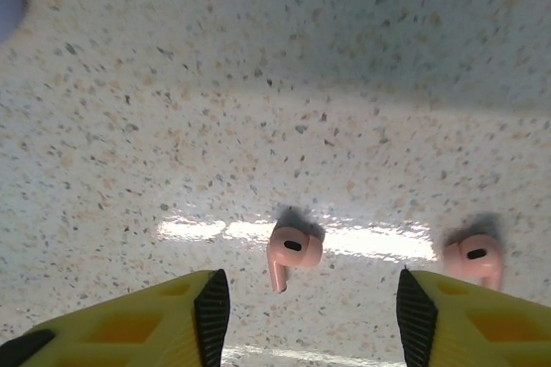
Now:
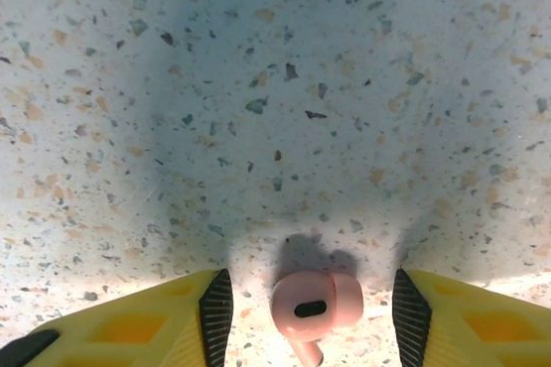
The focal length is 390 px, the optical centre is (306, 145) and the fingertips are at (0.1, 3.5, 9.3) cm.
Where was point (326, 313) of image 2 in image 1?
[300, 252]
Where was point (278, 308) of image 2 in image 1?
[274, 241]
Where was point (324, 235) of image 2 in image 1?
[311, 211]
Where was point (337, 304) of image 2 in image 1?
[307, 249]
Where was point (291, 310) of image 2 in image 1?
[282, 242]
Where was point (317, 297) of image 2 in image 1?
[298, 241]
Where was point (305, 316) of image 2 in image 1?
[288, 248]
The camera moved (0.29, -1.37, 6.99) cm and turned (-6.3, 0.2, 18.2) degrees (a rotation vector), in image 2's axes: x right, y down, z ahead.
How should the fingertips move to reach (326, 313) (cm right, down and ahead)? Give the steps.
Same point in image 1: (300, 252)
Lens distortion: small
Corrected for the turn = (300, 252) rotated by (6.3, -0.2, -18.2) degrees = (325, 205)
Shift in y = 205 - 313 = -108 px
Pixels from centre = 205 - 145 = 60 px
Depth = (focal length * move down - pixels from centre * move ahead) / shift = (390 * (-1.37) - 60 * 6.99) / (-108) = (-534.3 - 419.4) / (-108) = -953.7 / (-108) = 8.8 cm
Right of the camera = (x - centre x) * depth / focal length = (326 - 306) * 8.8 / 390 = 0.5 cm
Down from the camera = (y - centre y) * depth / focal length = (313 - 145) * 8.8 / 390 = 3.8 cm
From the fingertips = (right, down, depth) - fingertips = (0.5, 3.8, 8.8) - (0.1, 3.5, 9.3) = (0.4, 0.3, -0.5) cm
Between the fingers? yes
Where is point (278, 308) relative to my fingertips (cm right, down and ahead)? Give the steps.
Same point in image 1: (274, 241)
Lens distortion: small
Corrected for the turn = (274, 241) rotated by (6.3, -0.2, -18.2) degrees = (298, 202)
Shift in y = 202 - 308 = -106 px
Pixels from centre = 202 - 145 = 57 px
Depth = (focal length * move down - pixels from centre * move ahead) / shift = (390 * (-1.37) - 57 * 6.99) / (-106) = (-534.3 - 398.43) / (-106) = -932.73 / (-106) = 8.8 cm
Right of the camera = (x - centre x) * depth / focal length = (278 - 306) * 8.8 / 390 = -0.6 cm
Down from the camera = (y - centre y) * depth / focal length = (308 - 145) * 8.8 / 390 = 3.7 cm
From the fingertips = (right, down, depth) - fingertips = (-0.6, 3.7, 8.8) - (0.1, 3.5, 9.3) = (-0.7, 0.2, -0.5) cm
Between the fingers? yes
